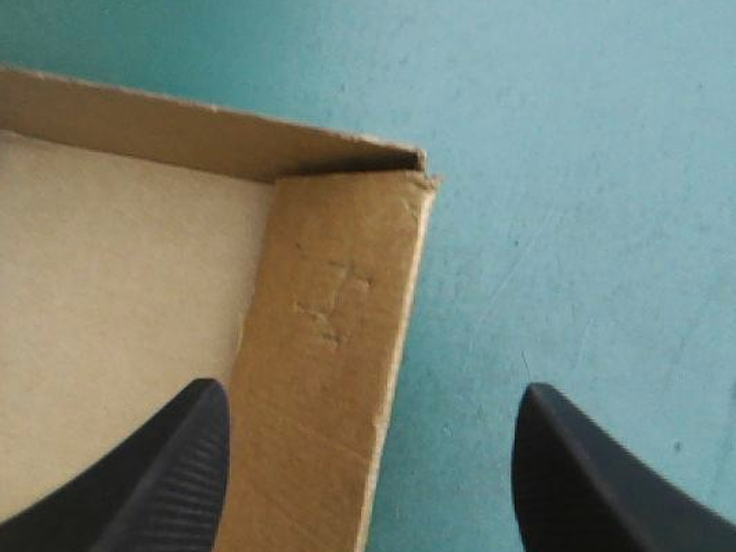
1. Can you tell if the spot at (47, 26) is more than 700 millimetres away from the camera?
no
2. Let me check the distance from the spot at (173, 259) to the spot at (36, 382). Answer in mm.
79 millimetres
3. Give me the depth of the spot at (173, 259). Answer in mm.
311 millimetres
